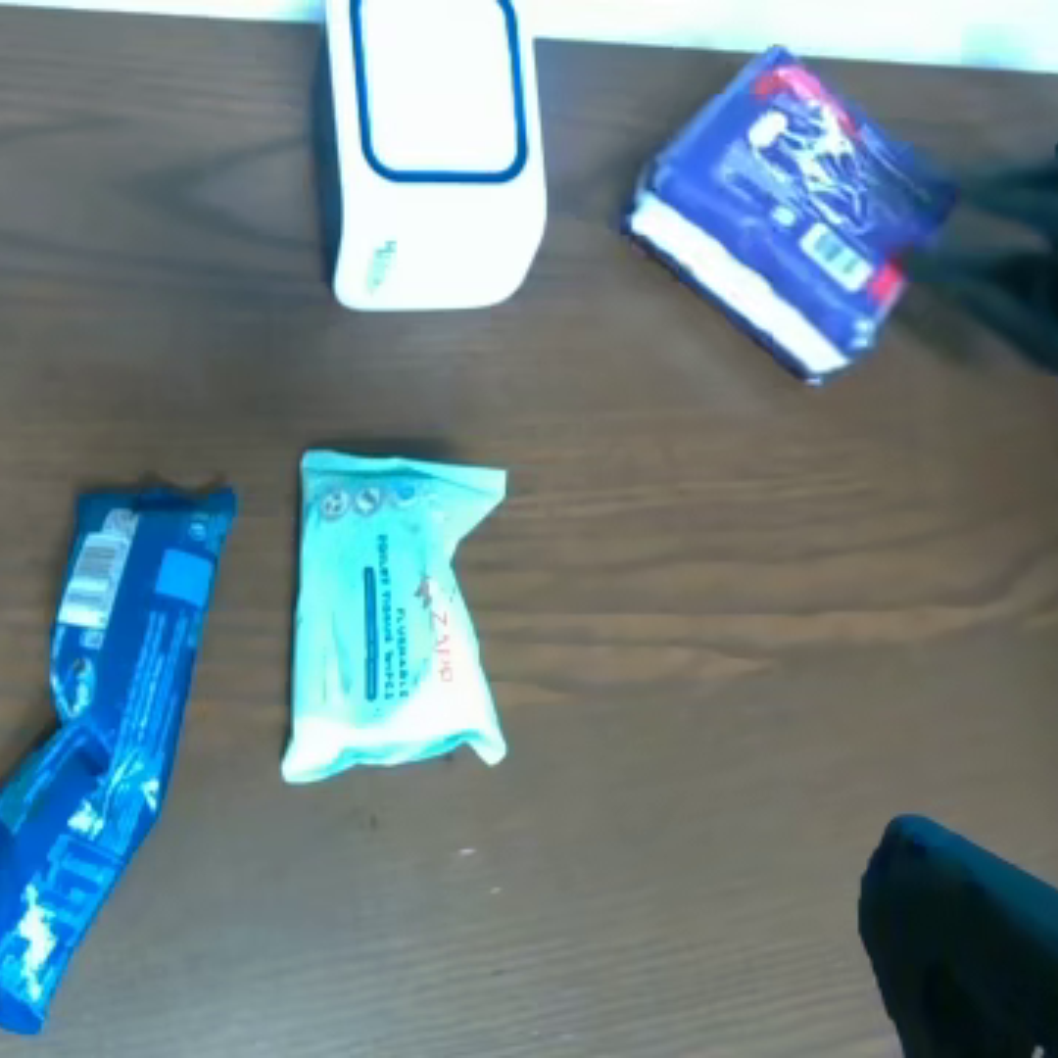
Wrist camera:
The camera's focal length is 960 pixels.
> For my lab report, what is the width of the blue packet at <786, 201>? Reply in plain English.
My estimate is 5.0 in.
